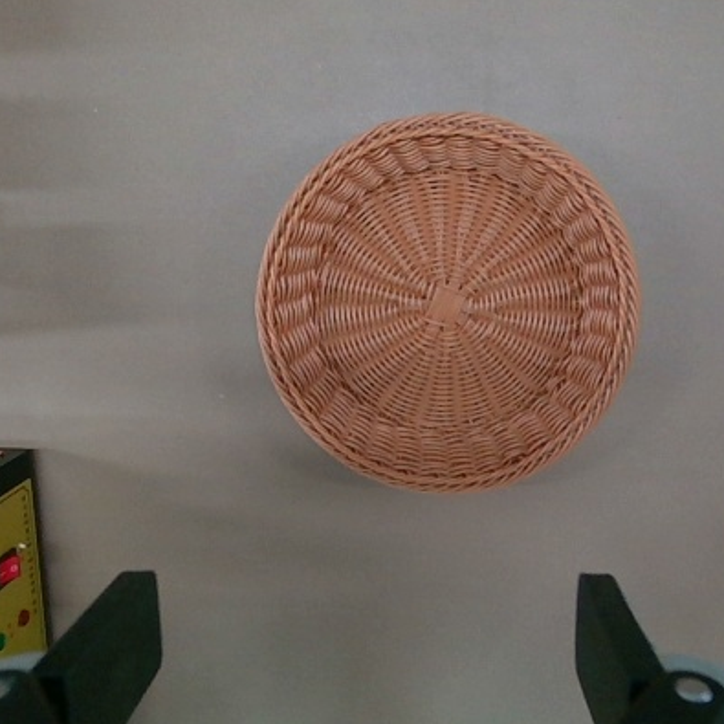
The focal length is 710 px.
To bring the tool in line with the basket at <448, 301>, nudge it right.
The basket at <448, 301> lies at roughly 586 millimeters from the camera.
